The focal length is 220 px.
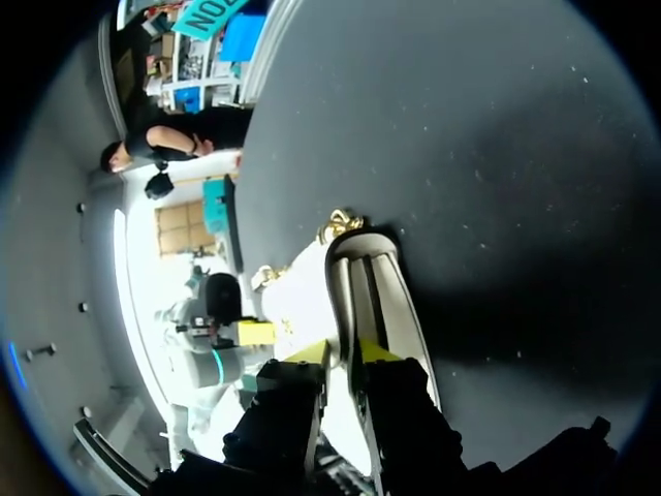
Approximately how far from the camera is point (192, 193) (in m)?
2.66

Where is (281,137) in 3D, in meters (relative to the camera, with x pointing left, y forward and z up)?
(0.076, 0.239, 0.150)

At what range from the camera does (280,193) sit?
10.50 inches

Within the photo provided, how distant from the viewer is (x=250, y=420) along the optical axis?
5.3cm

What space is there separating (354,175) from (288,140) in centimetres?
13.8

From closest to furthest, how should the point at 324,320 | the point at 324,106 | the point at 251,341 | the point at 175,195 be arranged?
1. the point at 324,320
2. the point at 324,106
3. the point at 251,341
4. the point at 175,195

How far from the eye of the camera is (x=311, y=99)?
0.16 metres

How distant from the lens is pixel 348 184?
0.467 feet

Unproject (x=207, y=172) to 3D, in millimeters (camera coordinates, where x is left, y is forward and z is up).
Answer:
(2010, 2641, 1268)

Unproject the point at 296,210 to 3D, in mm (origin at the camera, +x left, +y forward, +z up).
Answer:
(48, 227, 50)

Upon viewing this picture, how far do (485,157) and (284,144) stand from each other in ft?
0.76

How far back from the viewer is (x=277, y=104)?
24.2 centimetres

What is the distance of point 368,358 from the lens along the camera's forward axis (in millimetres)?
86

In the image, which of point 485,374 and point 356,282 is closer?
point 485,374

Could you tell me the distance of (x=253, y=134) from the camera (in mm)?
382

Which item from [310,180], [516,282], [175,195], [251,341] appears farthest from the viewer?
[175,195]

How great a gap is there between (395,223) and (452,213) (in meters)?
0.04

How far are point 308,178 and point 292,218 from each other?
0.206 ft

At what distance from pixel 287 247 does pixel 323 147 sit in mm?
147

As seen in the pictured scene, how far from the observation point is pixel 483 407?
7.4 cm

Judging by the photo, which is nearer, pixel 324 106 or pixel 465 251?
pixel 465 251

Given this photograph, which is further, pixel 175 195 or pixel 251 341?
pixel 175 195

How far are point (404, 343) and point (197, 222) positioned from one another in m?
3.40
